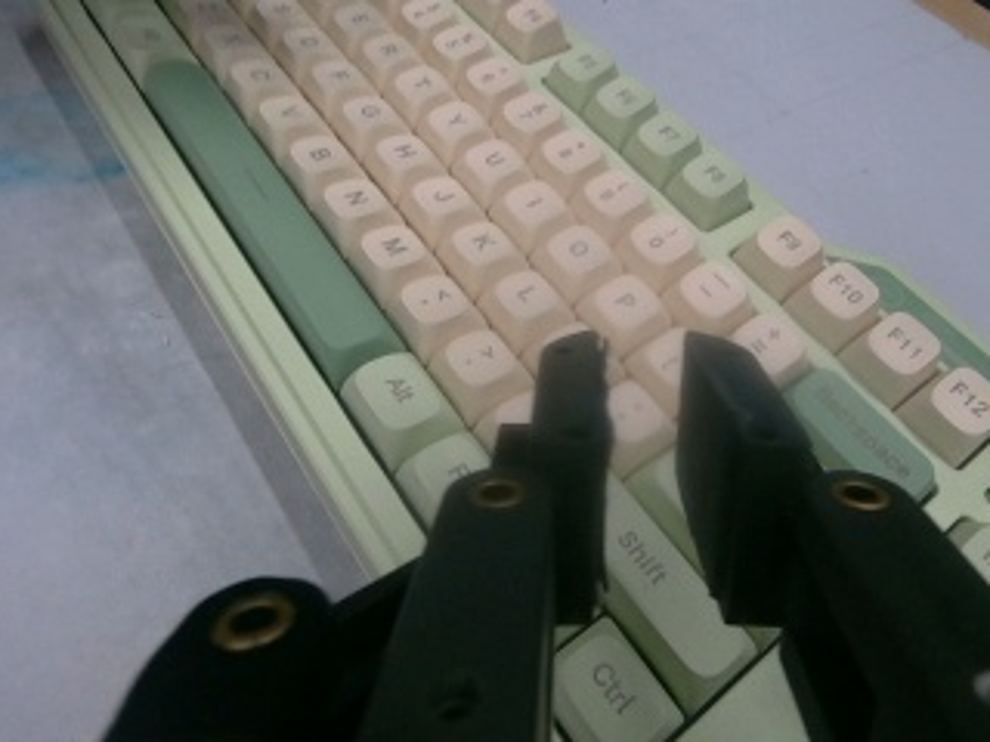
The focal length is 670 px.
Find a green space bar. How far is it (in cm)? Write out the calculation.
Pixel: (329, 310)
Opposite edges: (237, 235), (296, 195)
Span in the image = sqrt((296 - 237)^2 + (235 - 195)^2) = 71 px
True span ≈ 1.7 cm
Distance from the camera = focal length * true span / span in the image = 670 * 1.7 / 71 = 16.0 cm
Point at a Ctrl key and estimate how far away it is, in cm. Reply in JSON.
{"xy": [614, 703], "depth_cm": 11.1}
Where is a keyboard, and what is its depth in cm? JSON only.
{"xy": [440, 196], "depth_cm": 17.0}
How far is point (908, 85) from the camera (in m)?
0.306
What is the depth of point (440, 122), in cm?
18.5
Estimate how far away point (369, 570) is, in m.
0.129
